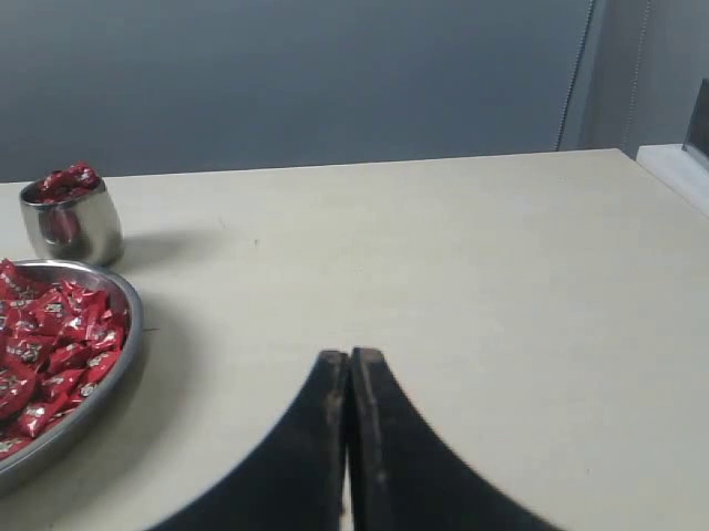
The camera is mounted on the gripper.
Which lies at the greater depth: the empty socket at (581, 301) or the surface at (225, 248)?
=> I don't see the empty socket anywhere in the frame.
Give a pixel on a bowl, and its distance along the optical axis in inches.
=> (116, 370), 13.2 in
